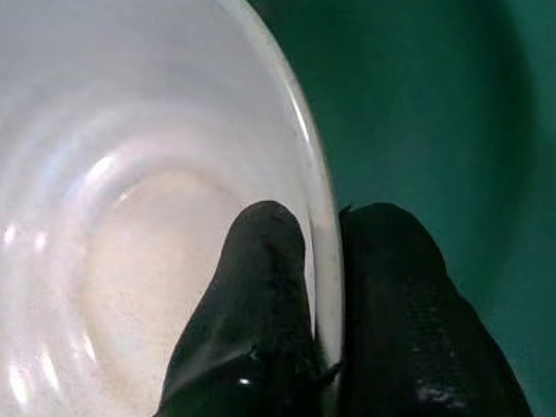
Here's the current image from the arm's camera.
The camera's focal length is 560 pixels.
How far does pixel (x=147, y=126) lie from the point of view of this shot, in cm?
Roughly 14.0 centimetres.
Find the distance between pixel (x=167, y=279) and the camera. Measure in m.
Approximately 0.137 metres.
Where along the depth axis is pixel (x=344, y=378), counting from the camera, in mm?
Estimated at 68 millimetres.
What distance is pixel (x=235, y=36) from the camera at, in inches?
I'd estimate 3.5 inches.
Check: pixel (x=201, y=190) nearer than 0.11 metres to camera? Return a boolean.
False
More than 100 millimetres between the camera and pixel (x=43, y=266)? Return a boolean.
True
